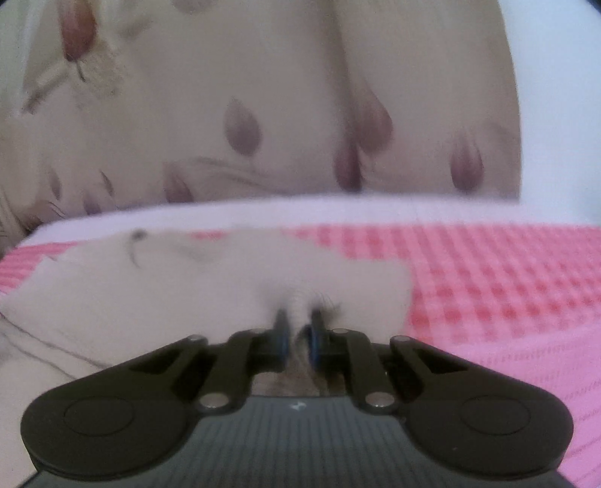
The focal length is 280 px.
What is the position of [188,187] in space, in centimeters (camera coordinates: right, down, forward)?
(-18.0, -9.1, 42.4)

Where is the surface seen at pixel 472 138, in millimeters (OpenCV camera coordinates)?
(231, -143, 309)

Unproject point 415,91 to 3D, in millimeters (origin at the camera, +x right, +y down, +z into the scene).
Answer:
(133, -178, 272)

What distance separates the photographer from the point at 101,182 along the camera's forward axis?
0.433 meters

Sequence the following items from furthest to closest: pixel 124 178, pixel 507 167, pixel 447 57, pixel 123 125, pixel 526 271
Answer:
pixel 124 178 > pixel 123 125 > pixel 507 167 > pixel 447 57 > pixel 526 271

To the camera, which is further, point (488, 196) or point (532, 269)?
point (488, 196)

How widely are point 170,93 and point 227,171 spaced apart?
0.153 metres

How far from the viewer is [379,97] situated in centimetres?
27.3

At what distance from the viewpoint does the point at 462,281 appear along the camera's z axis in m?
0.211

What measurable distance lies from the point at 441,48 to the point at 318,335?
1.134ft

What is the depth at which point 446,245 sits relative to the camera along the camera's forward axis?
0.258m

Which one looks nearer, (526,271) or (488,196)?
(526,271)

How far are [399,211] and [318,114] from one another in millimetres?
161

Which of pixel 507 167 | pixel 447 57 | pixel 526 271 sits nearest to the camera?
pixel 526 271

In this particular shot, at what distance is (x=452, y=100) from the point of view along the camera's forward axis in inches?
11.07

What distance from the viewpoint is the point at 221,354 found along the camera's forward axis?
0.246 ft

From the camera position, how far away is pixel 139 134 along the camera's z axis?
37.4 cm

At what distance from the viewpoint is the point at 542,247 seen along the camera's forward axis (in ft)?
0.751

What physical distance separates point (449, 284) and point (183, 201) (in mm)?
407

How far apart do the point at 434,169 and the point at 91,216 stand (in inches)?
25.14

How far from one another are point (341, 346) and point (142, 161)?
451 millimetres

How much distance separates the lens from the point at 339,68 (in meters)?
0.297

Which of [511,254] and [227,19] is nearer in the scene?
[511,254]
